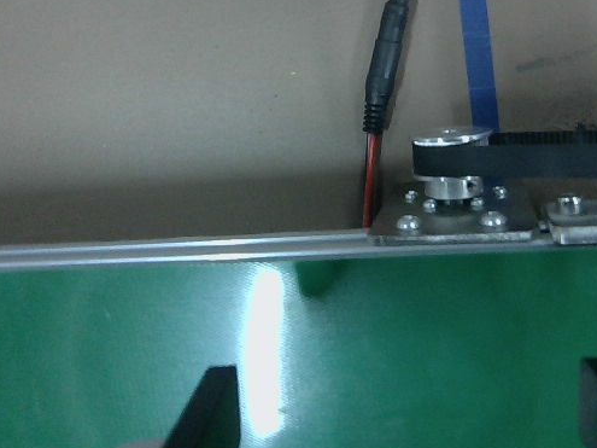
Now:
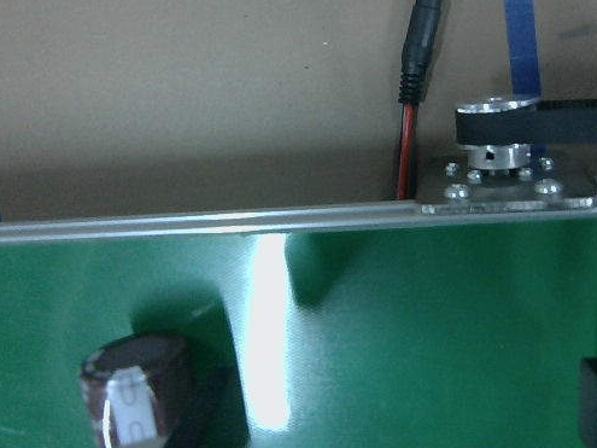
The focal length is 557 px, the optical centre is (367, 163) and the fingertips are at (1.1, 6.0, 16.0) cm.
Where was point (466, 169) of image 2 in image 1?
[422, 199]
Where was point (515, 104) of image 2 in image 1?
[467, 138]
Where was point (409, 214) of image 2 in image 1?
[363, 244]
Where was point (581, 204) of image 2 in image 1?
[521, 237]
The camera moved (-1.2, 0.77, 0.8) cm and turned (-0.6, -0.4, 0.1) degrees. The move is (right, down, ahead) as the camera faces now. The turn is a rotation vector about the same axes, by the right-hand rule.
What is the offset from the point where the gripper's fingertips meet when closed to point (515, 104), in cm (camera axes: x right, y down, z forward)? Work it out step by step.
Match in image 1: (467, 138)
Lens distortion: small
With the camera's turn undone = (467, 138) rotated by (0.6, 0.4, -0.1) degrees = (471, 132)
Shift in x = 471 − 515 = -44 px
Pixels from centre = 471 − 367 = 104 px
Depth = (focal length × move right − pixels from centre × move ahead) / shift = (557 × (-1.2) − 104 × 0.8) / (-44) = (-668.4 − 83.2) / (-44) = -751.6 / (-44) = 17.1 cm
Right of the camera = (x − centre x) × depth / focal length = (515 − 367) × 17.1 / 557 = 4.5 cm
Down from the camera = (y − centre y) × depth / focal length = (104 − 163) × 17.1 / 557 = -1.8 cm
From the fingertips = (right, down, depth) − fingertips = (4.5, -1.8, 17.1) − (1.1, 6.0, 16.0) = (3.4, -7.8, 1.1) cm
If I closed now, would that point be between the fingertips? no
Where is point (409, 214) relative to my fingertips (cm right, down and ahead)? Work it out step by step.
Match in image 1: (363, 244)
Lens distortion: small
With the camera's turn undone = (363, 244) rotated by (0.6, 0.4, -0.1) degrees = (367, 238)
Shift in x = 367 − 409 = -42 px
Pixels from centre = 367 − 367 = 0 px
Depth = (focal length × move right − pixels from centre × move ahead) / shift = (557 × (-1.2) − 0 × 0.8) / (-42) = (-668.4 − 0) / (-42) = -668.4 / (-42) = 15.9 cm
Right of the camera = (x − centre x) × depth / focal length = (409 − 367) × 15.9 / 557 = 1.2 cm
Down from the camera = (y − centre y) × depth / focal length = (214 − 163) × 15.9 / 557 = 1.5 cm
From the fingertips = (right, down, depth) − fingertips = (1.2, 1.5, 15.9) − (1.1, 6.0, 16.0) = (0.1, -4.5, -0.1) cm
If I closed now, would that point be between the fingertips? no
